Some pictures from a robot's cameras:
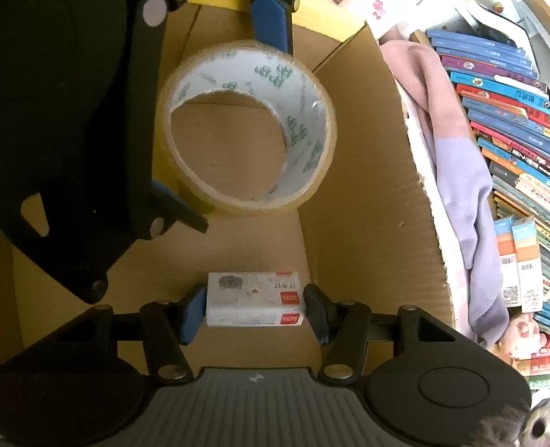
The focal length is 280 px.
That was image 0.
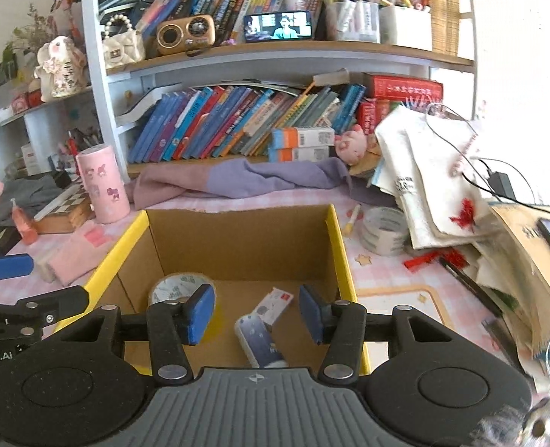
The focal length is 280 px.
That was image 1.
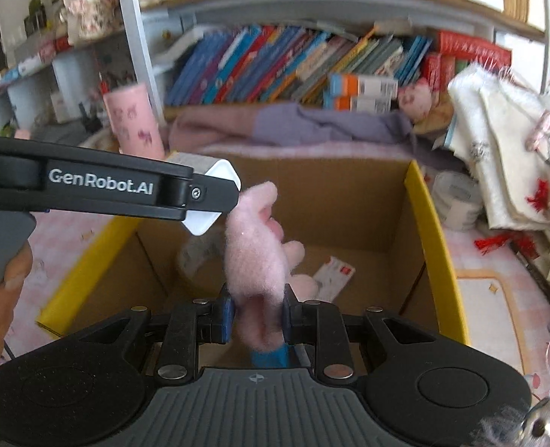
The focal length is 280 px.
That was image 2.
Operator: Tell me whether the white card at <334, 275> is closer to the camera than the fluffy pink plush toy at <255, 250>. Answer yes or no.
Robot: no
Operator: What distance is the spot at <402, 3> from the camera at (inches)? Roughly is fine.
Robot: 17 inches
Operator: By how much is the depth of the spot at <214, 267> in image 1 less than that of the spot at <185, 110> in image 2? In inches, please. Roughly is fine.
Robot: 8 inches
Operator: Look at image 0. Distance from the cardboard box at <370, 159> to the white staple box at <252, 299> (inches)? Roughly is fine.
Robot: 4 inches
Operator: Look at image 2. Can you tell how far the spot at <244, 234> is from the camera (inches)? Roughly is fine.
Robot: 5 inches
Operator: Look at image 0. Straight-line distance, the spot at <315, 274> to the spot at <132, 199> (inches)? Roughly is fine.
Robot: 6 inches
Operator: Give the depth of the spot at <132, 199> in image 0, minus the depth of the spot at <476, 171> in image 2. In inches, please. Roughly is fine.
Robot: -10 inches
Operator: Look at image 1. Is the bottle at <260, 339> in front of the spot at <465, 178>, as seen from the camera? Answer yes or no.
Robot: yes
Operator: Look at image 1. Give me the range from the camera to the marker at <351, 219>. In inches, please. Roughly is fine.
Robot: 20 inches
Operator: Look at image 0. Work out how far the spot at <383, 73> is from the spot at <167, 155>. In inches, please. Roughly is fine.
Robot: 5 inches
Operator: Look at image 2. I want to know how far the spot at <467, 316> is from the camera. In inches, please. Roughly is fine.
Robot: 9 inches
